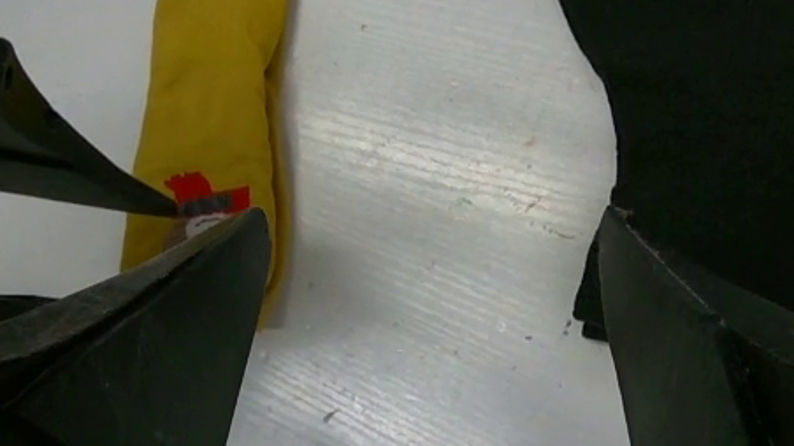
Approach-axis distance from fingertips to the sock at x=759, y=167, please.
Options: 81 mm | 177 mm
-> 81 mm
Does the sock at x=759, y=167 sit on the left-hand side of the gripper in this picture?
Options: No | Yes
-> No
